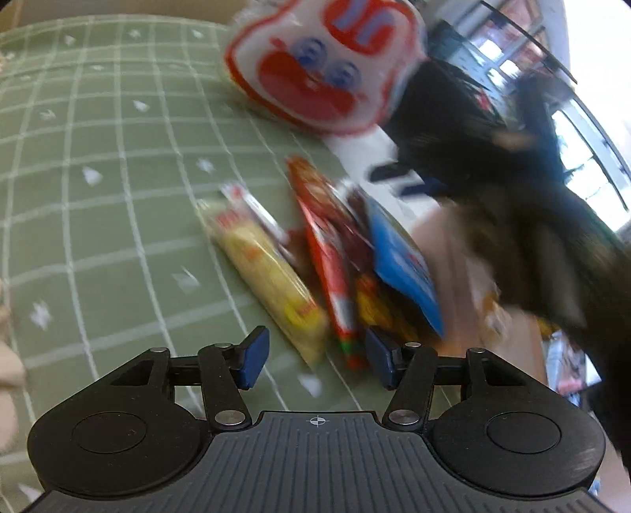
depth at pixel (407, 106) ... 191 cm
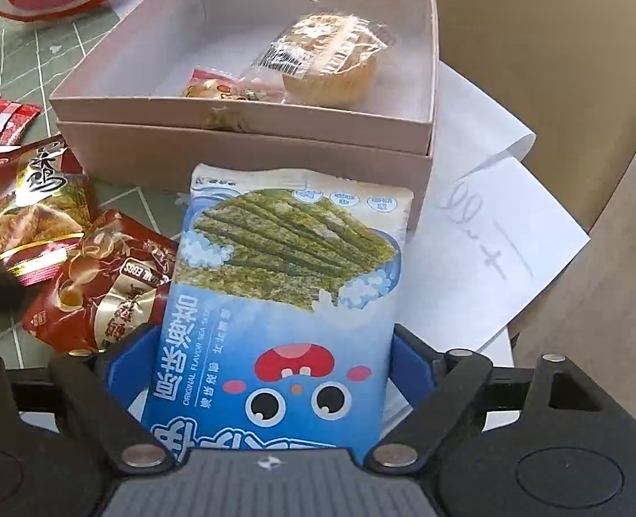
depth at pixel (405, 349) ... 12 cm
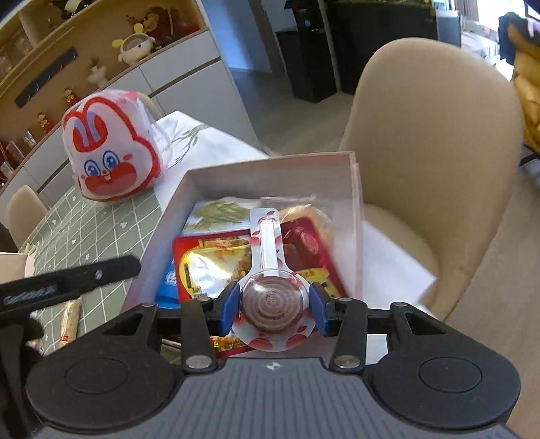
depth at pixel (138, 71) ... 96 cm
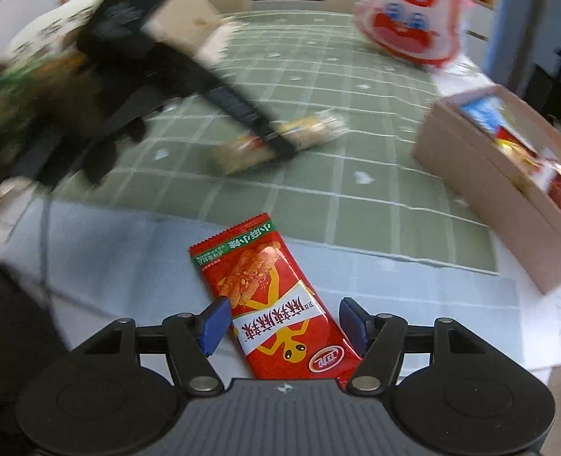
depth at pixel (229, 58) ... 41 cm
